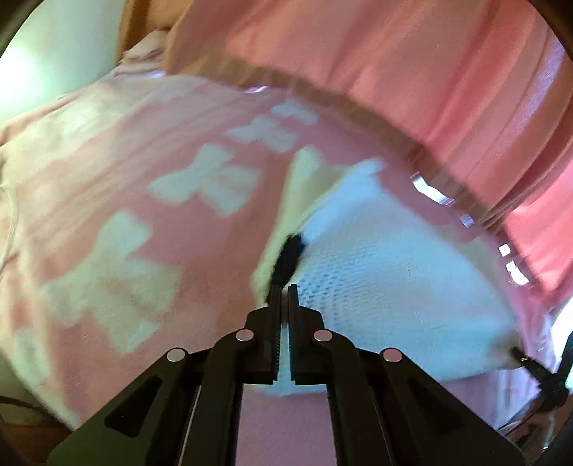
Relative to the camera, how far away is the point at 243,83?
39.9cm

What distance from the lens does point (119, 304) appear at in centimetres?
12.4

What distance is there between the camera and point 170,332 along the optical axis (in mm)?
130

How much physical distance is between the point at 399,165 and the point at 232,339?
52.9 centimetres

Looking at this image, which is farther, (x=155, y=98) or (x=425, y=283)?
(x=155, y=98)

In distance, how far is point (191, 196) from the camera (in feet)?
0.666

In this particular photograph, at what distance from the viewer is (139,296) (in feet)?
0.439

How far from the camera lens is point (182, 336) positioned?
13.2 centimetres

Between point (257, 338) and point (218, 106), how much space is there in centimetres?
37.9

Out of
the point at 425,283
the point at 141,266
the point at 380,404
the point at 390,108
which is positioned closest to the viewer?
the point at 380,404

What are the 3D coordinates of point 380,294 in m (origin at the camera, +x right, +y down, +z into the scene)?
(0.083, 0.054, 0.179)

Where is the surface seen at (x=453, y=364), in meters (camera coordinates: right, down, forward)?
(0.184, 0.143, 0.160)

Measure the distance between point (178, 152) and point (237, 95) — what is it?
239 millimetres

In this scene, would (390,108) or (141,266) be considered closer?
(141,266)

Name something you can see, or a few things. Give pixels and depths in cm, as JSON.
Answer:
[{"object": "white knit garment", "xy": [394, 274], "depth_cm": 20.0}, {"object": "pink curtain", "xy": [394, 70], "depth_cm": 33.5}, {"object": "pink blanket", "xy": [103, 179], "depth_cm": 17.1}]

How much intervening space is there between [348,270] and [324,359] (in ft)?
0.386

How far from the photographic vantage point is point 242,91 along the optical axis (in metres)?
0.405

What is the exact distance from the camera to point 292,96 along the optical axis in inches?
17.32
